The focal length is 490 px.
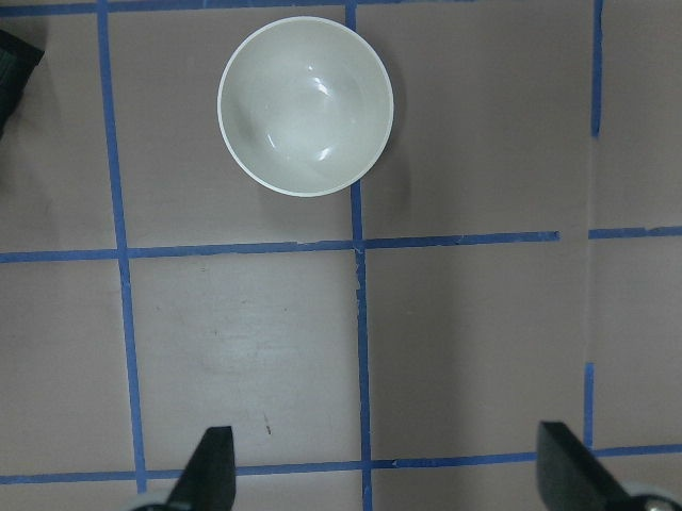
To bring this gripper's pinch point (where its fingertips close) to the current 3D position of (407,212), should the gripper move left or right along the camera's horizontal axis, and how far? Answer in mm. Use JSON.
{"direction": "right", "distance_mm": 52}

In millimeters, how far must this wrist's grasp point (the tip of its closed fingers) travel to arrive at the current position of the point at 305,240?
353

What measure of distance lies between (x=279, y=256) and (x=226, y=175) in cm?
9.6

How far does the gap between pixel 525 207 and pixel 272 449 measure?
0.36 m

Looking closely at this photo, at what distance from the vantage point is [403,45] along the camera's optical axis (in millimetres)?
484

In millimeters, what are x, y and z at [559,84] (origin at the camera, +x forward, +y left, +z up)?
(489, -214, 172)

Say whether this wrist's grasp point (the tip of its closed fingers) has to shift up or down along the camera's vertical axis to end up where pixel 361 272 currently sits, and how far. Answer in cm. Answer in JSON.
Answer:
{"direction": "up", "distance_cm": 4.3}

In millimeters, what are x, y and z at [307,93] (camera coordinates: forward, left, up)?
(480, 35, 160)

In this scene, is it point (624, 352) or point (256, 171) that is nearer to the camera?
point (256, 171)

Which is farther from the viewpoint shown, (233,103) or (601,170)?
(601,170)

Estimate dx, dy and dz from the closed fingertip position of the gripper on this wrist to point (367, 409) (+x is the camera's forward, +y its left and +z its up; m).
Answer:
(0.361, -0.012, -0.103)

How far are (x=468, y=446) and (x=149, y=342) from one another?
35.3 cm

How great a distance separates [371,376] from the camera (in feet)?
1.70

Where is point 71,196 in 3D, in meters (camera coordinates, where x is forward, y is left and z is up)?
(0.490, 0.270, 0.061)

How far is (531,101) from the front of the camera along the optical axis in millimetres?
490

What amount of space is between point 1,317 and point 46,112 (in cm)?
21.2

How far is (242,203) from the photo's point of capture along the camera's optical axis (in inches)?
19.53

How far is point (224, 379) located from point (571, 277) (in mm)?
375

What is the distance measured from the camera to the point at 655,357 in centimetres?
52.3

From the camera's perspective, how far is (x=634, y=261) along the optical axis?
51.1 centimetres

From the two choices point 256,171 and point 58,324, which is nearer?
point 256,171

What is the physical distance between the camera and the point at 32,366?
0.51m

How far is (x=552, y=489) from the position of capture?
0.13m

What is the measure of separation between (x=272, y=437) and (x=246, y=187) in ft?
0.86

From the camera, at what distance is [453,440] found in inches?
20.76
